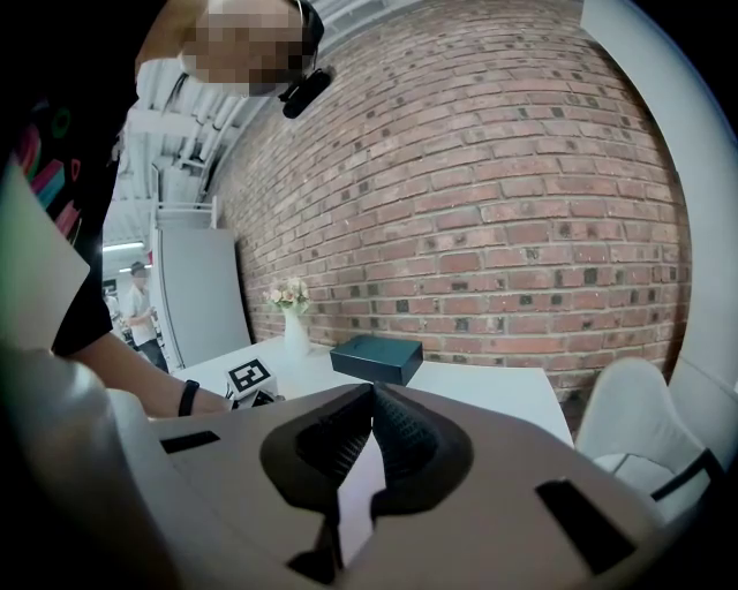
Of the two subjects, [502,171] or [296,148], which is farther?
[296,148]

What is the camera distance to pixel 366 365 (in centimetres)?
44.3

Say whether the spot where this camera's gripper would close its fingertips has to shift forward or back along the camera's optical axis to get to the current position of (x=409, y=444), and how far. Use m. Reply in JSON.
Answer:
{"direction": "back", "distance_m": 0.040}

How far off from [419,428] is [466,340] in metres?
0.485

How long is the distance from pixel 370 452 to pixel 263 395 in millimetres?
196

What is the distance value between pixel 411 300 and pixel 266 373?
43.2 centimetres

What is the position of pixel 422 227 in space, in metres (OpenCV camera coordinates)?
(0.153, -0.202, 0.480)

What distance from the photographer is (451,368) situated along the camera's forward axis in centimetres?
45.4

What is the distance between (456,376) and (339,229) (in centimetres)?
62.4

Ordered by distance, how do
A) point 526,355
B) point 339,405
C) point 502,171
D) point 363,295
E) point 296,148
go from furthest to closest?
point 296,148
point 363,295
point 526,355
point 502,171
point 339,405

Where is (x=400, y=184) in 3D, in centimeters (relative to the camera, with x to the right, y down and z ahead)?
(9.5, -35.0, 48.7)

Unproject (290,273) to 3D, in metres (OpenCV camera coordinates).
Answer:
(-0.419, -0.116, 0.849)

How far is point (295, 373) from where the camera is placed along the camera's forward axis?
0.538 metres

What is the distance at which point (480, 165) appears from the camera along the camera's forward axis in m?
0.363

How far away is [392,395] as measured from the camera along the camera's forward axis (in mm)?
87

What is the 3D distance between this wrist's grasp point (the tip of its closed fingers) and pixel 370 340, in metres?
0.480

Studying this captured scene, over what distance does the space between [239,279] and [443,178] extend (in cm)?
160.8

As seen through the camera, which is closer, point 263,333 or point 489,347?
point 489,347

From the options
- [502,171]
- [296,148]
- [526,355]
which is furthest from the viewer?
[296,148]

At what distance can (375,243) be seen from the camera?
1.865 ft

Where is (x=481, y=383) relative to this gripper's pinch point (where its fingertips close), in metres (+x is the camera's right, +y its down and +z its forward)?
(0.280, 0.162, 0.252)

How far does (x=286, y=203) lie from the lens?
2.591 feet

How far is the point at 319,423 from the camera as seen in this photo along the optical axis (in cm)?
6.0

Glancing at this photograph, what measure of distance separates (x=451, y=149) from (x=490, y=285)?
41.0 cm

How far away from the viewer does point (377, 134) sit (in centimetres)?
48.7

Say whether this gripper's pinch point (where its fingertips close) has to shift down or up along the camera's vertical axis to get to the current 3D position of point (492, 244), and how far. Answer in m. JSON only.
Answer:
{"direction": "up", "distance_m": 0.188}

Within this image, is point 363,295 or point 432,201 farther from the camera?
point 363,295
